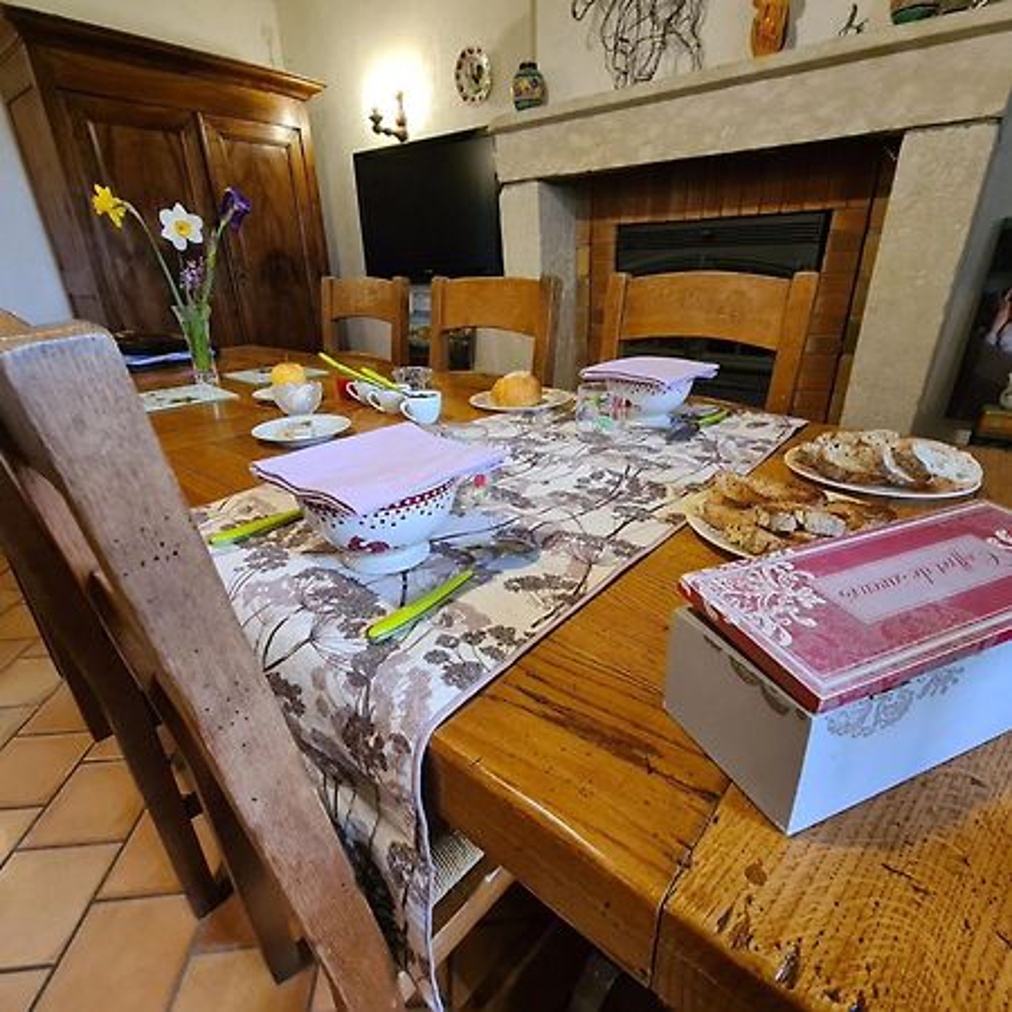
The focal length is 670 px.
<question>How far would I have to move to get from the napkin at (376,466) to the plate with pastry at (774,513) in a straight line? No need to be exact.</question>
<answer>Around 352 millimetres</answer>
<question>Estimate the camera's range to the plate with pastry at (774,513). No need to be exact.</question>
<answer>Around 591 millimetres</answer>
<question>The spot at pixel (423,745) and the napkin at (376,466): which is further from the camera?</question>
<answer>The napkin at (376,466)</answer>
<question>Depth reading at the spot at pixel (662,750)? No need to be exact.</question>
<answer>Around 402 millimetres</answer>
